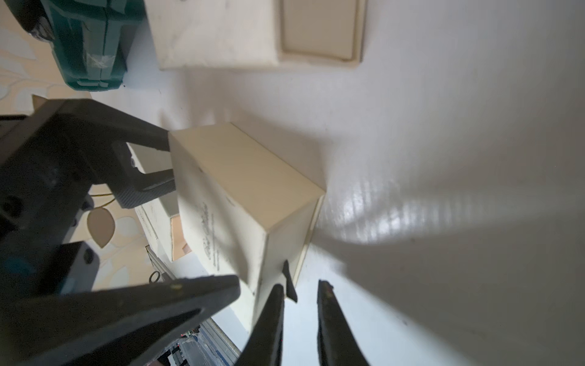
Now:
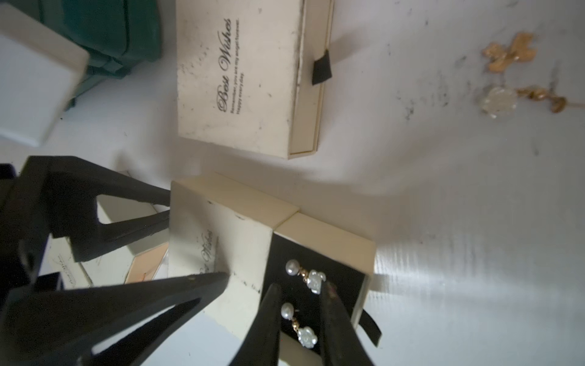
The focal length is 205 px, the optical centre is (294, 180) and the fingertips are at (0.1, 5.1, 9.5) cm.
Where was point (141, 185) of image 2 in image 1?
[157, 131]
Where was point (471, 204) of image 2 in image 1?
out of view
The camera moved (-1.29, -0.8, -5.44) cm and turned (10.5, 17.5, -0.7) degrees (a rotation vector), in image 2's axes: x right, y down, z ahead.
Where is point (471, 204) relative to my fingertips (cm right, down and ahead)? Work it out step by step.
Same point in image 1: out of view, so can't triangulate
Estimated depth ≈ 9.8 cm
Right of the camera ≈ 8.5 cm
Down from the camera ≈ 1.0 cm
From the fingertips = (right, down, depth) - fingertips = (8.5, 1.0, 9.8) - (0.1, 5.1, 9.5) = (8.4, -4.1, 0.3) cm
Between the fingers? no
